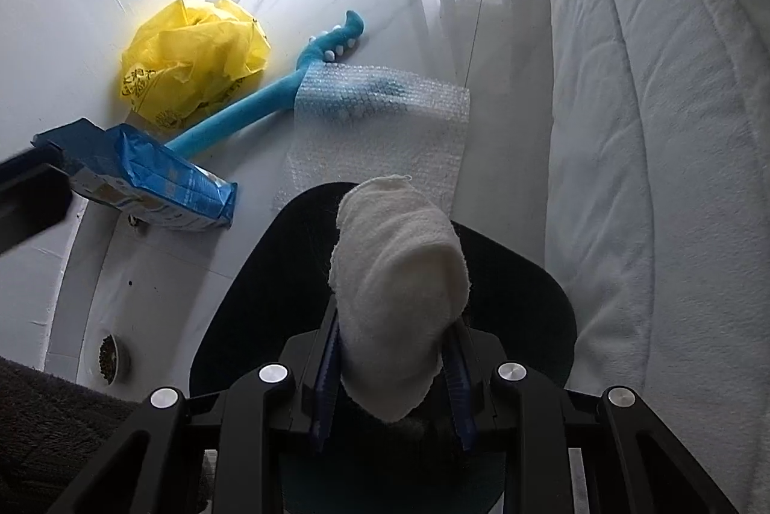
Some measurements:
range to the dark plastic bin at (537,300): 20cm
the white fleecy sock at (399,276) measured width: 4cm
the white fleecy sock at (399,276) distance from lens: 9cm
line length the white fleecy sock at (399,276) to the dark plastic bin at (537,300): 15cm
